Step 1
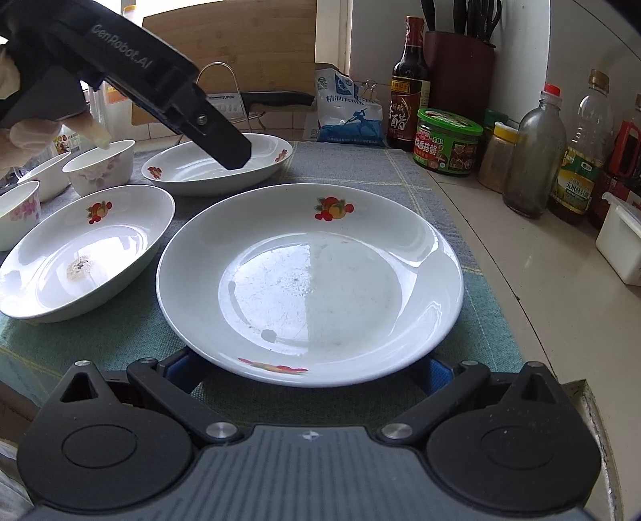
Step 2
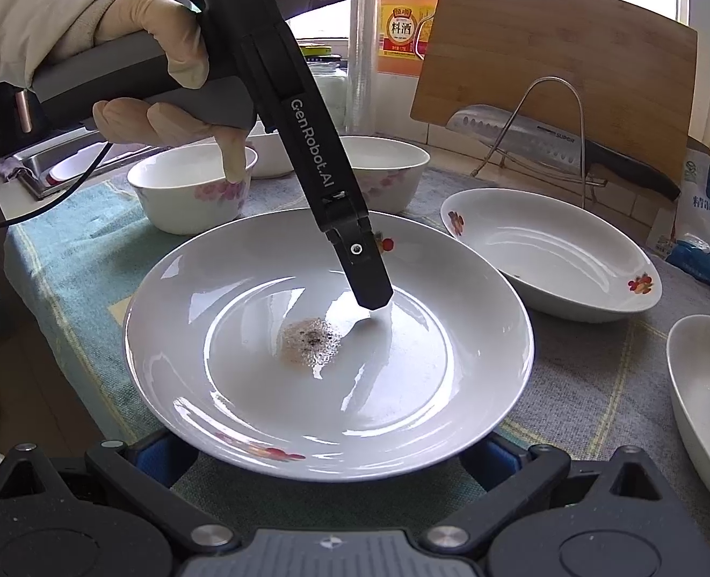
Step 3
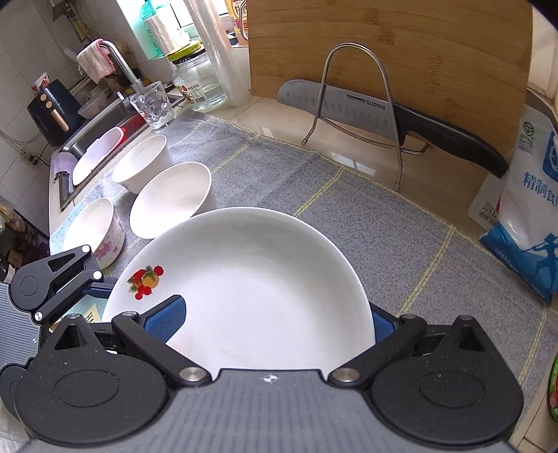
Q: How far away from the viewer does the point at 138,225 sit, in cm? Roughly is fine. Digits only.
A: 28
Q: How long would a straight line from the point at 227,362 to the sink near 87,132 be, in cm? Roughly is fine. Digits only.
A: 120
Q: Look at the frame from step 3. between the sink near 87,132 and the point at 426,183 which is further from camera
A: sink near 87,132
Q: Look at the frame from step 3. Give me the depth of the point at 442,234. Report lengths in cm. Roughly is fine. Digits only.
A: 22
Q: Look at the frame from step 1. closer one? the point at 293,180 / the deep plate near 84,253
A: deep plate near 84,253
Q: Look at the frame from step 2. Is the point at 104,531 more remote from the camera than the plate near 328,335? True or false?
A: False
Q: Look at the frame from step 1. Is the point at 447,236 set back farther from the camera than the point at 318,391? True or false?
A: True
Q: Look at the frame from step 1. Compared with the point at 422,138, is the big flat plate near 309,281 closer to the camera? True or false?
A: True
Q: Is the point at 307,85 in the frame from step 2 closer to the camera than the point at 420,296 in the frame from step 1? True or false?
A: True
